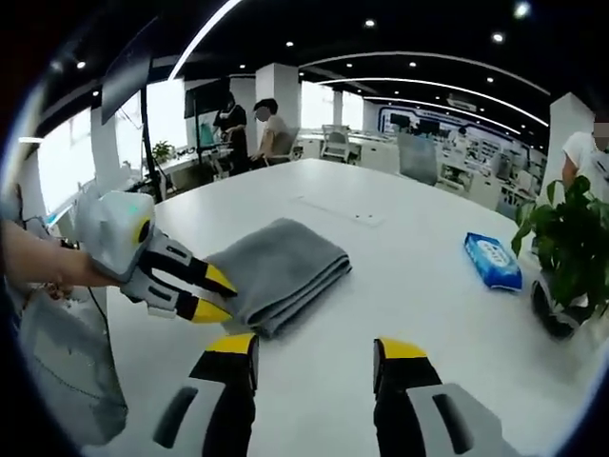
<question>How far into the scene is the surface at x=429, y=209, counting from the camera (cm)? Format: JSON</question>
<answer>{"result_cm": 56.2}</answer>
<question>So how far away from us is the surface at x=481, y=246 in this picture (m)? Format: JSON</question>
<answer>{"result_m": 0.336}</answer>
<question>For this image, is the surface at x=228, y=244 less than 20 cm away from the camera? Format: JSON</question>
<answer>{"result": false}</answer>
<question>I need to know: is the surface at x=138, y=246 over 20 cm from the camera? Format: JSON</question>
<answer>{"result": false}</answer>
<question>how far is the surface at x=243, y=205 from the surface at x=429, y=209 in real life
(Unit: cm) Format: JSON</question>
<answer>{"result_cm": 58.3}</answer>
